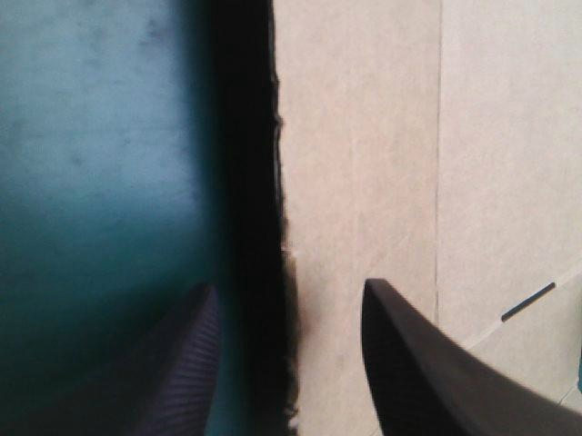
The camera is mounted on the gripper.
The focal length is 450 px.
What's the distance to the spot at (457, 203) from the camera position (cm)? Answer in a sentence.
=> From the lens, the spot at (457, 203) is about 20.9 cm away.
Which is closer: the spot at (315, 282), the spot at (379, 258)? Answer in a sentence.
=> In the comparison between the spot at (315, 282) and the spot at (379, 258), the closer to the camera is the spot at (315, 282).
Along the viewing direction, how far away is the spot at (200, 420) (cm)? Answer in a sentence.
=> From the viewpoint of this photo, the spot at (200, 420) is 9.8 cm away.
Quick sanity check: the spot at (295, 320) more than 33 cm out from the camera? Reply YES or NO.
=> NO.
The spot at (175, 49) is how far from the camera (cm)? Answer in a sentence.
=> The camera sees the spot at (175, 49) at a depth of 12.2 cm.
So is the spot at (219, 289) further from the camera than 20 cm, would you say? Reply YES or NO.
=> NO.
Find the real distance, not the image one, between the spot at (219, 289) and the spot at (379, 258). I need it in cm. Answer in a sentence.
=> Measured point to point, the spot at (219, 289) and the spot at (379, 258) are 6.4 cm apart.
